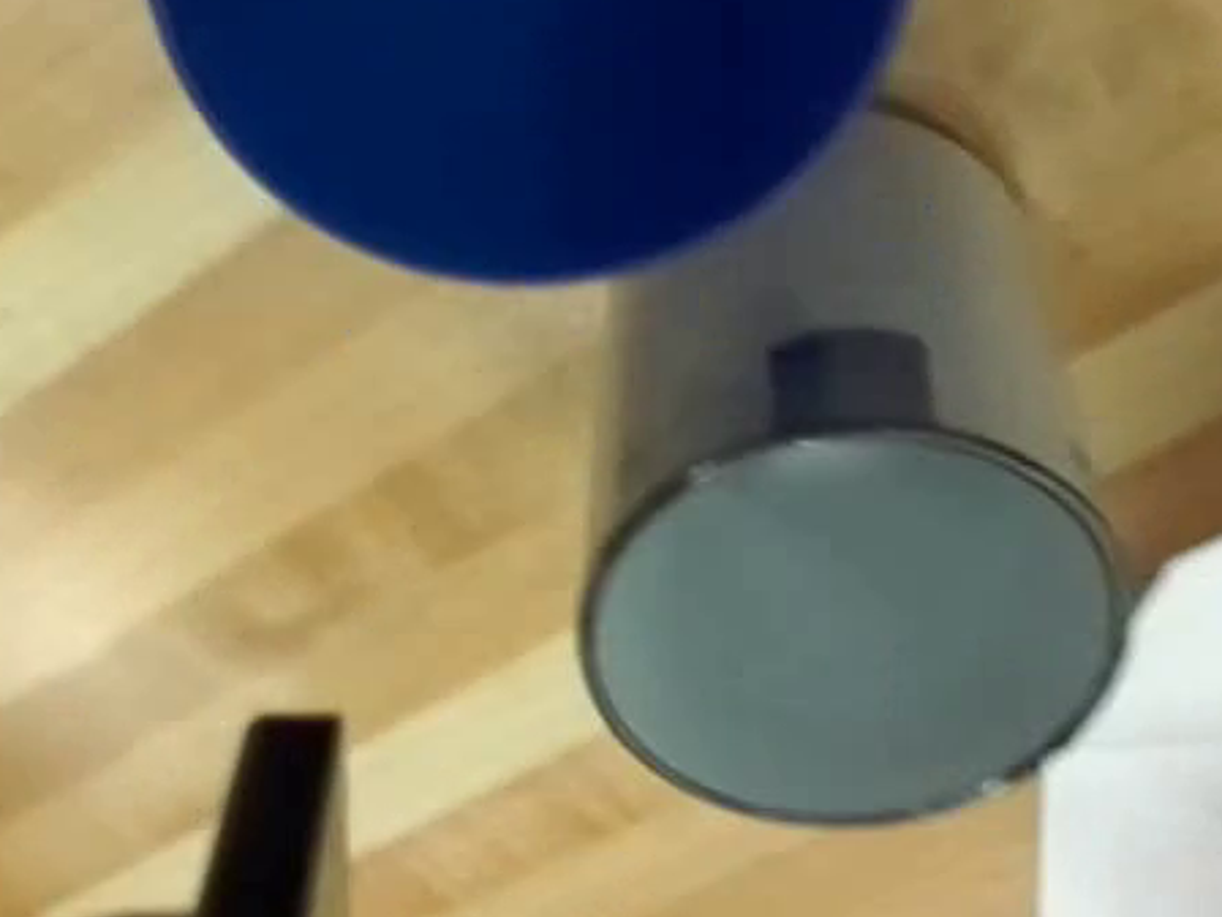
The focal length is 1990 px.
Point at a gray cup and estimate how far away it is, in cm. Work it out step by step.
Pixel: (858, 591)
Endpoints: (593, 550), (1074, 412)
Size in the image = sqrt((1074 - 593)**2 + (550 - 412)**2) = 500 px
True size ~ 6.7 cm
Distance from the camera = focal length * true size / size in the image = 1990 * 6.7 / 500 = 26.7 cm
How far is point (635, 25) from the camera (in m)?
0.27
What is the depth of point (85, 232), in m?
0.35
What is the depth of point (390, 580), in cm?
39.9
